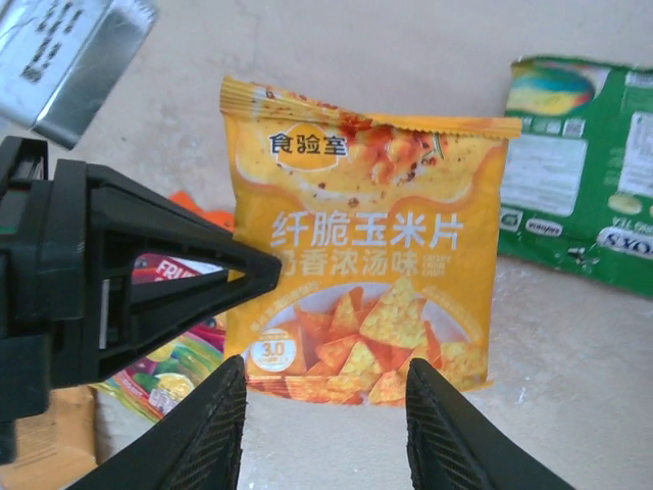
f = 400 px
[INFO] estimated depth of the spot at (448, 300): 191 millimetres
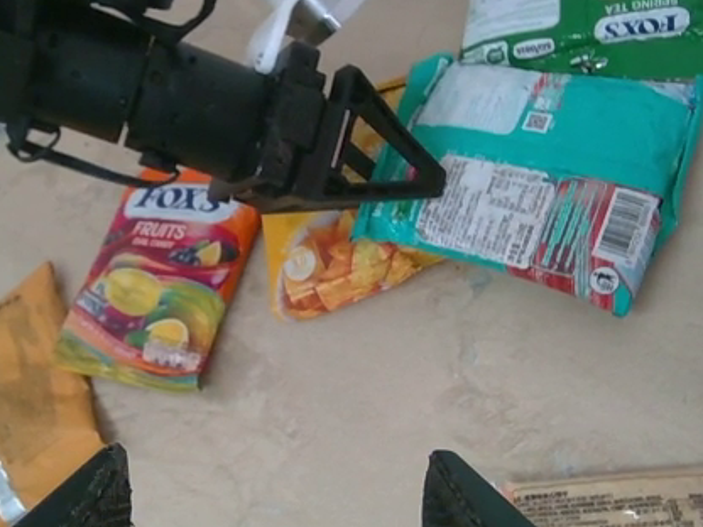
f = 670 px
[INFO] estimated depth of the spot at (2, 9): 245 millimetres
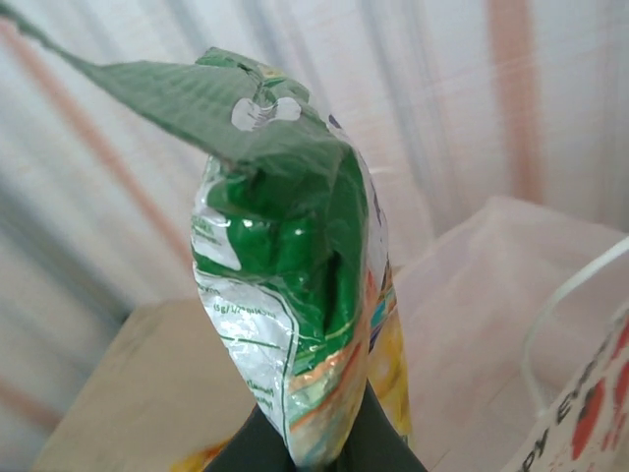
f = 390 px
[INFO] estimated depth of the spot at (128, 312): 947 millimetres
